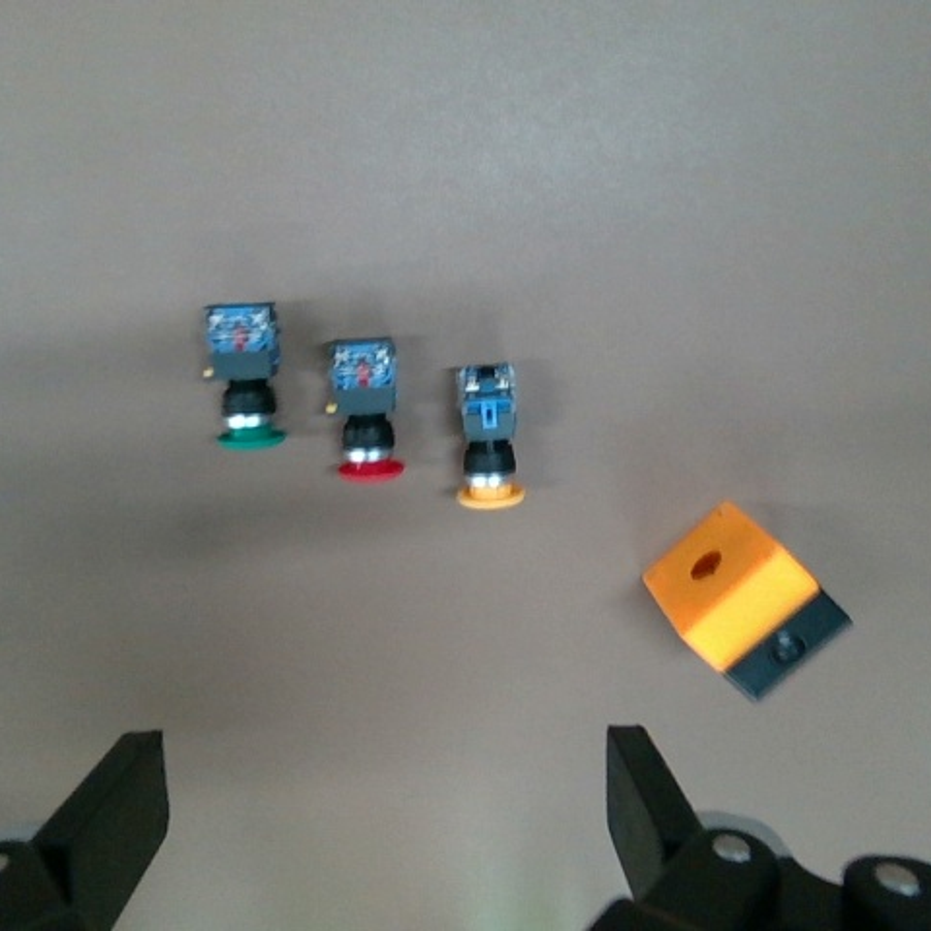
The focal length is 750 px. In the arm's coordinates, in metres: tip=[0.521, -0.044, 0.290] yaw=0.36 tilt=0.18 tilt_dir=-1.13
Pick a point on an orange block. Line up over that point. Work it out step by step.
Orange block: pixel (741, 598)
Spot straight below the gripper: (403, 425)
Gap right in the picture: about 0.178 m
Gap up in the picture: about -0.079 m
Picture right, in the arm's axes = (cos(yaw), sin(yaw)) = (cos(0.36), sin(0.36)) = (0.936, 0.352)
Picture up, in the arm's axes = (-sin(yaw), cos(yaw)) = (-0.352, 0.936)
Move = gap right * picture right + gap up * picture up = 0.178 * (0.936, 0.352) + (-0.079) * (-0.352, 0.936) = (0.194, -0.011) m
Goal = tip + move = (0.521, -0.044) + (0.194, -0.011) = (0.715, -0.055) m
Length of the move = sqrt(0.194^2 + (-0.011)^2) = 0.194 m
Lined up before moving (within 0.02 m)? 0.194 >= 0.02, so no
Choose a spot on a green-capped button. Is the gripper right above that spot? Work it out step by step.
Green-capped button: pixel (249, 388)
Spot straight below the gripper: (403, 425)
Gap right in the picture: about -0.082 m
Gap up in the picture: about 0.029 m
Picture right, in the arm's axes = (cos(yaw), sin(yaw)) = (cos(0.36), sin(0.36)) = (0.936, 0.352)
Picture up, in the arm's axes = (-sin(yaw), cos(yaw)) = (-0.352, 0.936)
Move = gap right * picture right + gap up * picture up = -0.082 * (0.936, 0.352) + 0.029 * (-0.352, 0.936) = (-0.087, -0.002) m
Goal = tip + move = (0.521, -0.044) + (-0.087, -0.002) = (0.434, -0.046) m
Length of the move = sqrt((-0.087)^2 + (-0.002)^2) = 0.087 m
Lined up (within 0.02 m)? 0.087 >= 0.02, so no
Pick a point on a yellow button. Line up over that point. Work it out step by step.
Yellow button: pixel (489, 450)
Spot straight below the gripper: (403, 425)
Gap right in the picture: about 0.048 m
Gap up in the picture: about -0.008 m
Picture right, in the arm's axes = (cos(yaw), sin(yaw)) = (cos(0.36), sin(0.36)) = (0.936, 0.352)
Picture up, in the arm's axes = (-sin(yaw), cos(yaw)) = (-0.352, 0.936)
Move = gap right * picture right + gap up * picture up = 0.048 * (0.936, 0.352) + (-0.008) * (-0.352, 0.936) = (0.048, 0.009) m
Goal = tip + move = (0.521, -0.044) + (0.048, 0.009) = (0.569, -0.035) m
Length of the move = sqrt(0.048^2 + 0.009^2) = 0.049 m
Lined up before moving (within 0.02 m)? 0.049 >= 0.02, so no
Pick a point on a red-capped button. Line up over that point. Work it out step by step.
Red-capped button: pixel (365, 423)
Spot straight below the gripper: (403, 425)
Gap right in the picture: about -0.021 m
Gap up in the picture: about 0.008 m
Picture right, in the arm's axes = (cos(yaw), sin(yaw)) = (cos(0.36), sin(0.36)) = (0.936, 0.352)
Picture up, in the arm's axes = (-sin(yaw), cos(yaw)) = (-0.352, 0.936)
Move = gap right * picture right + gap up * picture up = -0.021 * (0.936, 0.352) + 0.008 * (-0.352, 0.936) = (-0.022, 0.000) m
Goal = tip + move = (0.521, -0.044) + (-0.022, 0.000) = (0.499, -0.044) m
Length of the move = sqrt((-0.022)^2 + 0.000^2) = 0.022 m
Lined up before moving (within 0.02 m)? 0.022 >= 0.02, so no
